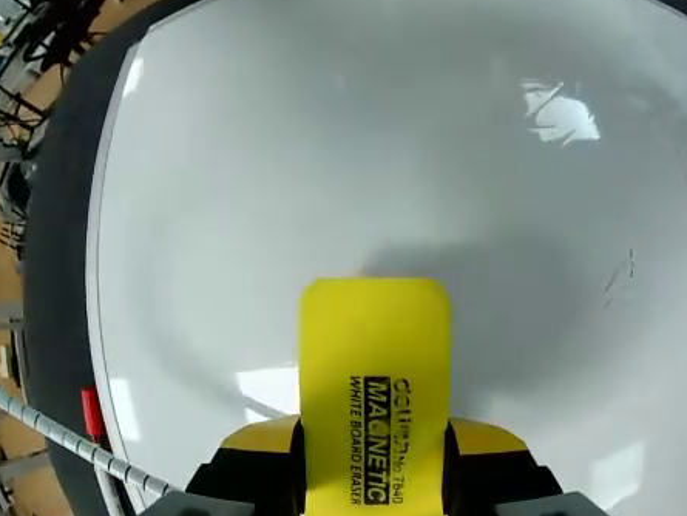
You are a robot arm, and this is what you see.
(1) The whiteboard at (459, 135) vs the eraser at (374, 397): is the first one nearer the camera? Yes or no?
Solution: no
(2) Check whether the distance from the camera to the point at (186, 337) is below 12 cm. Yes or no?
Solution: no
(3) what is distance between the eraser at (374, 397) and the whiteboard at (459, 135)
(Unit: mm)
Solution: roughly 141 mm
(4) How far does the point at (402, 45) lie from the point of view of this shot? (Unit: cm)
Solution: roughly 17.7 cm
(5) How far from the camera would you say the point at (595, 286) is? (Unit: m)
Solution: roughly 0.135 m
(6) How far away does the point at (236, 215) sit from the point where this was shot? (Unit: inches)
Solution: roughly 6.9 in
